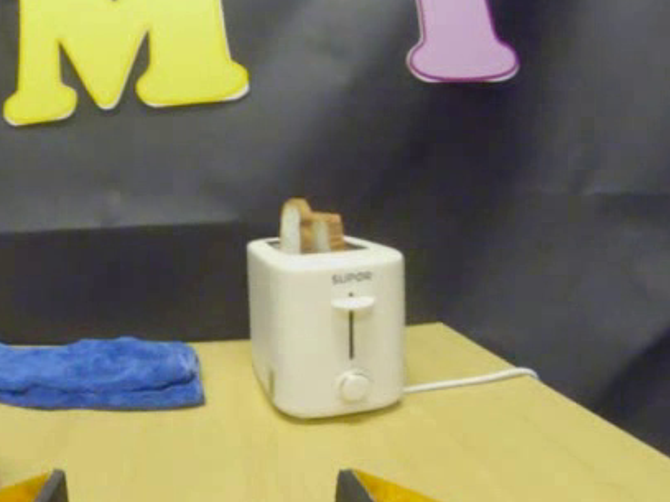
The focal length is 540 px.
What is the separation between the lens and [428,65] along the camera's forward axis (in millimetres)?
644

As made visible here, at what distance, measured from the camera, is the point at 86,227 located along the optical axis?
63.1 cm

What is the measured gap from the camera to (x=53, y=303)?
644 mm

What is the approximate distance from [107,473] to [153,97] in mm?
520

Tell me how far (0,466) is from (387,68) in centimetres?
65.7

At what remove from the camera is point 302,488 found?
0.35 meters

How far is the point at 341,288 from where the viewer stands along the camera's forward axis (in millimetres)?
435

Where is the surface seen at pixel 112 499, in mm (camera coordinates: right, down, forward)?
(-147, 204, 313)

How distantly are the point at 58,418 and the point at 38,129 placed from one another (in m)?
0.45

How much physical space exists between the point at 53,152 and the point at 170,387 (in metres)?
0.40

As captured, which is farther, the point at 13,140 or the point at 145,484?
the point at 13,140

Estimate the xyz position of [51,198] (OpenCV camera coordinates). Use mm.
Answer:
(-373, -81, 624)

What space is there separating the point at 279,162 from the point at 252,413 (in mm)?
349

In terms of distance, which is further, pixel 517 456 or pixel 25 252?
pixel 25 252

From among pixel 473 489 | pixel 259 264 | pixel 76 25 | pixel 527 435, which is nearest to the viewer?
pixel 473 489

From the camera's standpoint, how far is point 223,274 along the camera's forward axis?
2.192ft

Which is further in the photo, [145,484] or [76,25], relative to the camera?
[76,25]

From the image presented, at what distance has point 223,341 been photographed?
693 mm

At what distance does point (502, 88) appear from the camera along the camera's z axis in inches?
25.84

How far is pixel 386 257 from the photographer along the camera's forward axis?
0.45m

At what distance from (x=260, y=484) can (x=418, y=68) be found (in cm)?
56.9

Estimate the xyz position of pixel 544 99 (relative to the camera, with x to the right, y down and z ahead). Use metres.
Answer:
(0.298, -0.227, 0.660)

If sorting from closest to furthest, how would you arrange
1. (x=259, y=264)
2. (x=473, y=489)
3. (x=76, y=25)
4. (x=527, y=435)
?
(x=473, y=489) → (x=527, y=435) → (x=259, y=264) → (x=76, y=25)
